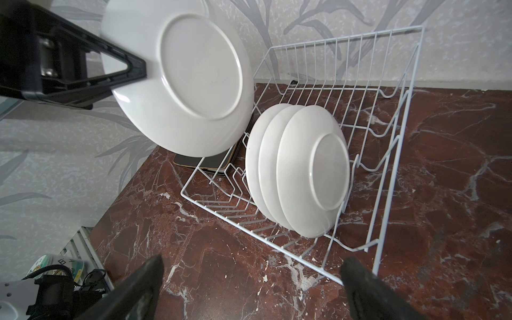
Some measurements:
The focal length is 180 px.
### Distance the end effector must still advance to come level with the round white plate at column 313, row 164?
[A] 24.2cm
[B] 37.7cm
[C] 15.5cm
[C]

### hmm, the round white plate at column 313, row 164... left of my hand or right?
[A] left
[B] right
[B]

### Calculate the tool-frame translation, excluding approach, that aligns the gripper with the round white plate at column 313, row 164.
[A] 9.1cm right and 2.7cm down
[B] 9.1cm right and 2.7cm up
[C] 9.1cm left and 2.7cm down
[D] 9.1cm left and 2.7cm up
[A]

